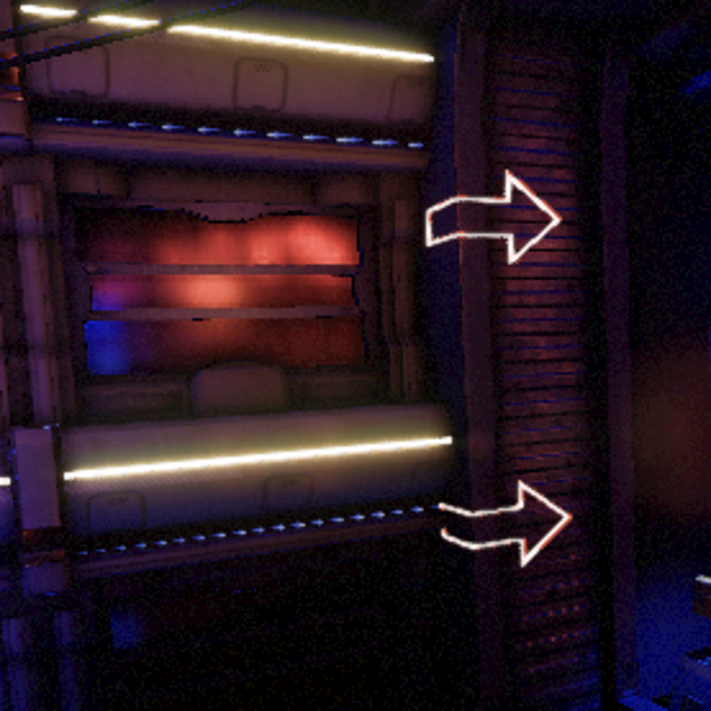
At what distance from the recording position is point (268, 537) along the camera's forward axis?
32.4 ft

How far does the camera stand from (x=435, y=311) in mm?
10748

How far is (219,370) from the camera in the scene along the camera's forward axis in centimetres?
1031

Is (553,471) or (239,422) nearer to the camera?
(239,422)

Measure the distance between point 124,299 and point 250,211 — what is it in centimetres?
189

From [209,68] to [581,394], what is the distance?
5.98 m

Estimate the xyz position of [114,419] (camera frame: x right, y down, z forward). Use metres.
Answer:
(-2.79, 0.82, 9.99)

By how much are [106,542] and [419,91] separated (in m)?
6.50

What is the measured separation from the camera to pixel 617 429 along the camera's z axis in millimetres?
10738

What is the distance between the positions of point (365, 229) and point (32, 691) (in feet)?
22.8

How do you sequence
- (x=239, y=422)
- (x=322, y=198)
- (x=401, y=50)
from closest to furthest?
(x=239, y=422)
(x=401, y=50)
(x=322, y=198)

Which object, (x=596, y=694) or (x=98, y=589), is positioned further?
(x=596, y=694)

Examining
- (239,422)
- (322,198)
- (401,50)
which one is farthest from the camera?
(322,198)

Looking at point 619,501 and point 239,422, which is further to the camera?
point 619,501

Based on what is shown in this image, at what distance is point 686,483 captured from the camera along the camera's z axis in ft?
38.1

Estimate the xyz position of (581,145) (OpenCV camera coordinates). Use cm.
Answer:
(303, -271, 1095)

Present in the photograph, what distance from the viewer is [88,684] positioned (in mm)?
9680

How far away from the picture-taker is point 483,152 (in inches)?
401

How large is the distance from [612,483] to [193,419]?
550 cm

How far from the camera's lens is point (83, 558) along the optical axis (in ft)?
30.3

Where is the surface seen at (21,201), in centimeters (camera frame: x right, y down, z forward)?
(-351, -157, 944)

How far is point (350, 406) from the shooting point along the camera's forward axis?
425 inches

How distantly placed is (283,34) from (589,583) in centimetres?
785
